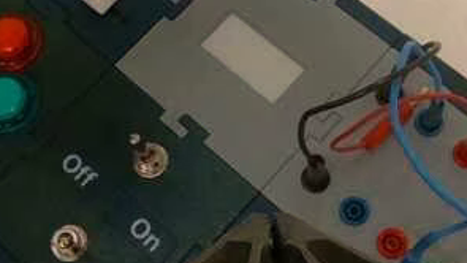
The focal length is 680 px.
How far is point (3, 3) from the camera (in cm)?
35.5
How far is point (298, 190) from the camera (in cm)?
31.3
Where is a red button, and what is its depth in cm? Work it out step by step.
Position in the image: (13, 41)
Edges: (13, 16), (13, 70)
Size in the image = 70 - 16 = 54 px
Actual size ≈ 2.7 cm
Distance = focal length * actual size / size in the image = 680 * 2.7 / 54 = 34.0 cm
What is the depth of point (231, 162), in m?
0.32
